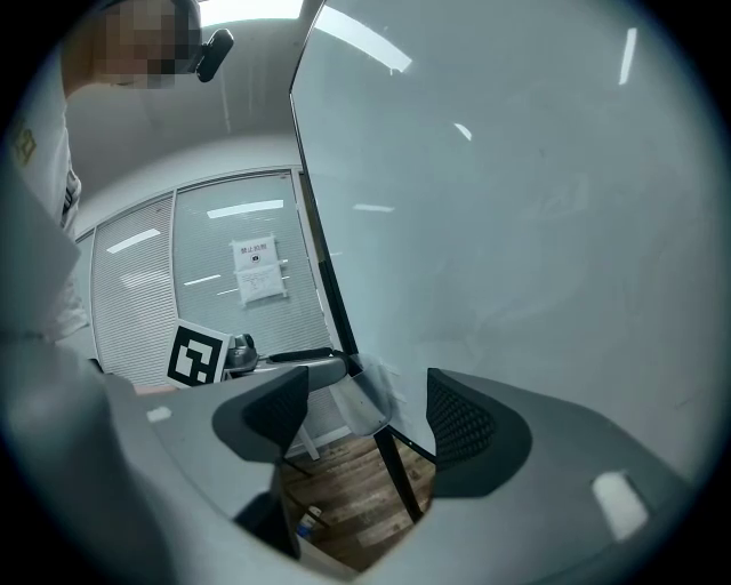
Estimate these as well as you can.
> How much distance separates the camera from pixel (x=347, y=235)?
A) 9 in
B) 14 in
A)
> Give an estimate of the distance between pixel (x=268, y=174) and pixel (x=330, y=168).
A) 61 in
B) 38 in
A)
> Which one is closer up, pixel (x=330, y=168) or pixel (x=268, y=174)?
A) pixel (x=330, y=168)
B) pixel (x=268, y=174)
A)
